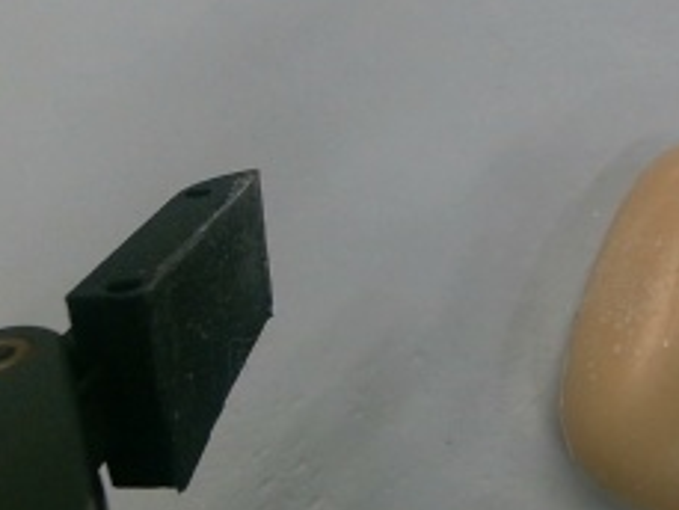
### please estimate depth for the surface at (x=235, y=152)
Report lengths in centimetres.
18.5 cm

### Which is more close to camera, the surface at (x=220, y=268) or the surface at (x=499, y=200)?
the surface at (x=220, y=268)

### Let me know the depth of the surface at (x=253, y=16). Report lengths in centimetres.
19.8 cm

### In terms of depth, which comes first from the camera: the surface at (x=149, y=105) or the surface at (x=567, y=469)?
the surface at (x=567, y=469)

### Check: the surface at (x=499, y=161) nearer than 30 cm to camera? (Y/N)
Y

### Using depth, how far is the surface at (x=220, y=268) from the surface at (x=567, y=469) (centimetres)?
10.2 cm

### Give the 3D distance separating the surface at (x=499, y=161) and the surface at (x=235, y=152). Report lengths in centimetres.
7.3 cm

